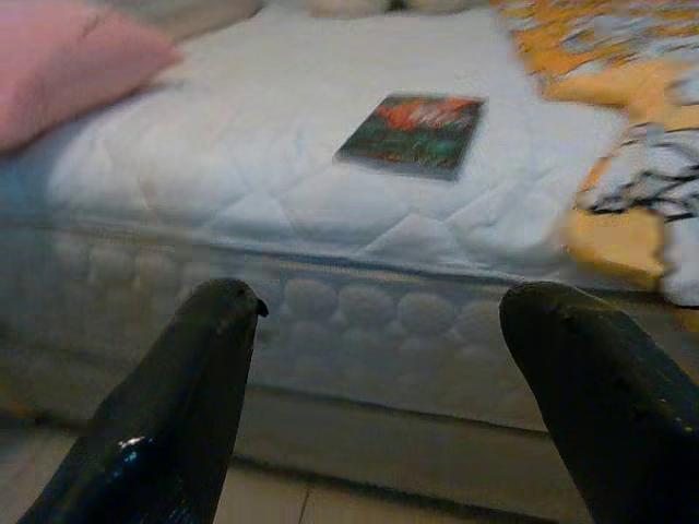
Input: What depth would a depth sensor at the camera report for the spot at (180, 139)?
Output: Measured from the camera, the spot at (180, 139) is 60.4 centimetres away.
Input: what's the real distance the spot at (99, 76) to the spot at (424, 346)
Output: Taking depth into account, the spot at (99, 76) and the spot at (424, 346) are 59.7 centimetres apart.
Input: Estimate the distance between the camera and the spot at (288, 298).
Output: The spot at (288, 298) appears at a camera distance of 50.5 centimetres.
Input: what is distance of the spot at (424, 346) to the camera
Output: The camera's distance to the spot at (424, 346) comes out to 48.7 centimetres.
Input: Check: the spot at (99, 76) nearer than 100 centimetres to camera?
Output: Yes.
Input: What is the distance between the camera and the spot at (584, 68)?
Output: The spot at (584, 68) appears at a camera distance of 74.2 centimetres.
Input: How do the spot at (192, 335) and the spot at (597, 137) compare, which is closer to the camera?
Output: Between the spot at (192, 335) and the spot at (597, 137), the one closer to the camera is the spot at (192, 335).
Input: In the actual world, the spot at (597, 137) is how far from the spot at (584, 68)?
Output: In the real scene, the spot at (597, 137) and the spot at (584, 68) are separated by 30.6 centimetres, point to point.
